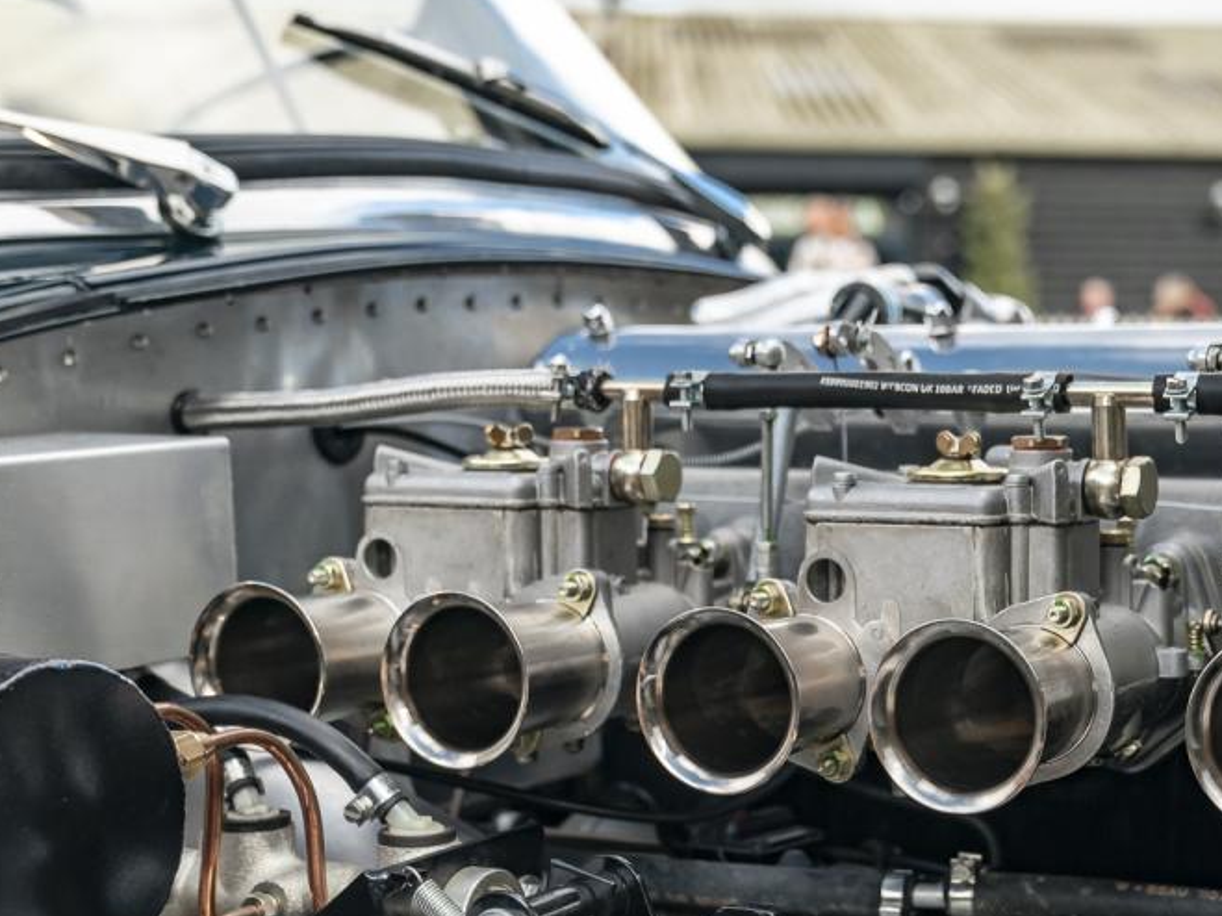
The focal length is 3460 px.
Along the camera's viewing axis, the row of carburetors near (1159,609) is 119.3 cm out.
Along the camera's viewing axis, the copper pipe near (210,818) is 113.3 cm out.
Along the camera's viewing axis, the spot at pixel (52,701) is 103.9 cm out.
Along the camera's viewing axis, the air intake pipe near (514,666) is 120.1 cm out.
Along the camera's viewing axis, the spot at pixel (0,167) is 132.9 cm out.
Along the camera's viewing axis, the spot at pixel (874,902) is 124.5 cm out.
